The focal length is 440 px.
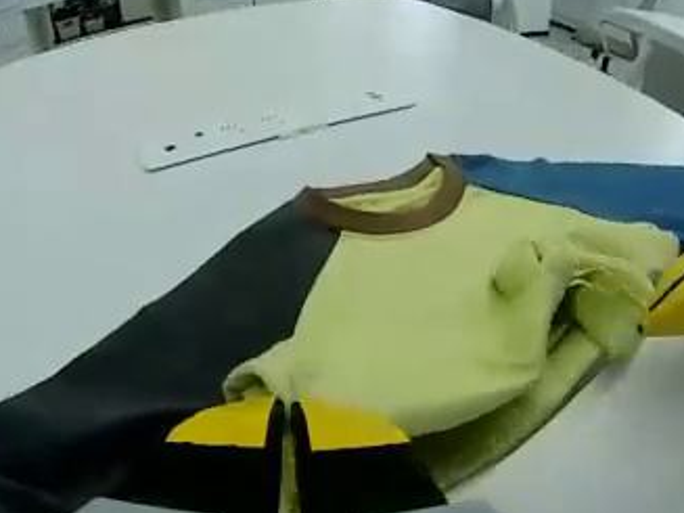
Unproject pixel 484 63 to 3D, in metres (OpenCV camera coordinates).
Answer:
(0.221, -0.279, 0.593)

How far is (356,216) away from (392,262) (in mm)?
46

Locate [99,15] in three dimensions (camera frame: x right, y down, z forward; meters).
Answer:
(-2.302, -2.318, 3.337)

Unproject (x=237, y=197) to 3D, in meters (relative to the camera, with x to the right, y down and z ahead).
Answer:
(-0.079, -0.044, 0.328)

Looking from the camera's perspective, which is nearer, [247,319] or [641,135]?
[247,319]

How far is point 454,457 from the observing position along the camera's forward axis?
0.172 m

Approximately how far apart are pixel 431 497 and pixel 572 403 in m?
0.168

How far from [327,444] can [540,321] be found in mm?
136

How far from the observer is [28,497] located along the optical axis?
0.131 meters

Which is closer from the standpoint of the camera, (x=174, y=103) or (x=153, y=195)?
(x=153, y=195)

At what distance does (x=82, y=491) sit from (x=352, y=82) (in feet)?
1.622

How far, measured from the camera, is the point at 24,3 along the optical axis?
1498 mm

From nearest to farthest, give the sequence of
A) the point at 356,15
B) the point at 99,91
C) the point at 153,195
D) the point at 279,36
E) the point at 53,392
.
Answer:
the point at 53,392
the point at 153,195
the point at 99,91
the point at 279,36
the point at 356,15

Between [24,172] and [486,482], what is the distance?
450 mm

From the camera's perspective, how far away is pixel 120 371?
205 mm

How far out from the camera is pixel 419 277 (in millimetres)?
267

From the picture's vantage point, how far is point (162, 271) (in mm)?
266

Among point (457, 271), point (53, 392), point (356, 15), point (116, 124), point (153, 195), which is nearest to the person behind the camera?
point (53, 392)

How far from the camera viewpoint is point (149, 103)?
457 millimetres

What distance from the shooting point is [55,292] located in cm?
24.4

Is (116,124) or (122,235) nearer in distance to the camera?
(122,235)

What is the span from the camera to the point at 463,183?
34.4cm

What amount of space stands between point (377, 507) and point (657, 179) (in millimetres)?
468
